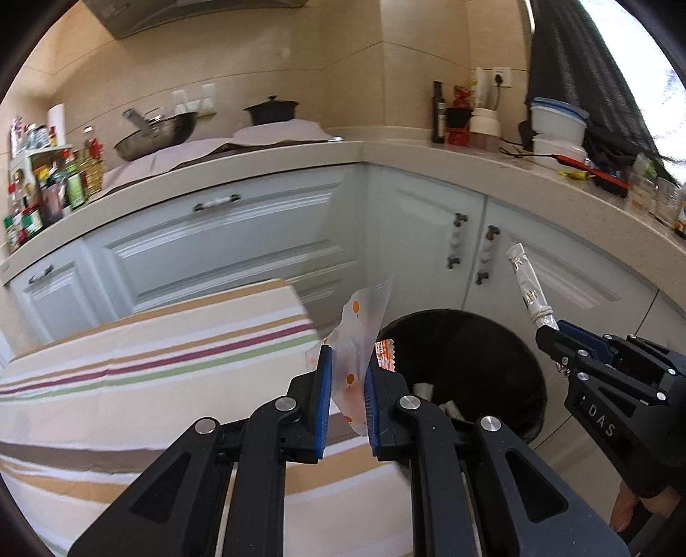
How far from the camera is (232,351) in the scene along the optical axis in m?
0.273

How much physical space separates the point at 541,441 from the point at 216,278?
2.944 feet

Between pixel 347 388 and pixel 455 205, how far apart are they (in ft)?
1.523

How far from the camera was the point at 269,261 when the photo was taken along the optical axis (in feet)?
2.339

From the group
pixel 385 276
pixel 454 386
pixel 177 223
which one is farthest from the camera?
pixel 385 276

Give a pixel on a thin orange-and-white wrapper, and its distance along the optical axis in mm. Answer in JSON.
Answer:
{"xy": [358, 343], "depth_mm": 111}

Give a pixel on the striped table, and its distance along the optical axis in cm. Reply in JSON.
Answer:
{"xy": [150, 364], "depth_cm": 24.6}

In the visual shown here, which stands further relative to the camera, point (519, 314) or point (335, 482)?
point (519, 314)

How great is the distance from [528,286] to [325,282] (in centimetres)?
70.9

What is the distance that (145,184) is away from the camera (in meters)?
0.432

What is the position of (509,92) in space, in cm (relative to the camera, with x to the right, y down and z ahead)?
(59.7, -71.3, 61.6)

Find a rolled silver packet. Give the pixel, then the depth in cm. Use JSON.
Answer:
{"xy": [529, 291], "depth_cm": 16.2}

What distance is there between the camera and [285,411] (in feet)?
0.238

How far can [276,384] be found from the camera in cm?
23.7

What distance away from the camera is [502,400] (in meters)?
0.360

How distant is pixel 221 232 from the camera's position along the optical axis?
1.974 feet

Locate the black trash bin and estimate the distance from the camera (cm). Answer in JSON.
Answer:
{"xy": [531, 369], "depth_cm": 31.6}

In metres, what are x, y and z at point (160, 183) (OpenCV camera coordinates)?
(-0.421, -0.236, 0.451)

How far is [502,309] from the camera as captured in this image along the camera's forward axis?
0.438m

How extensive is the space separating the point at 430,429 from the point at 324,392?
3.9 centimetres

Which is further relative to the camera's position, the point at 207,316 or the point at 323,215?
the point at 323,215
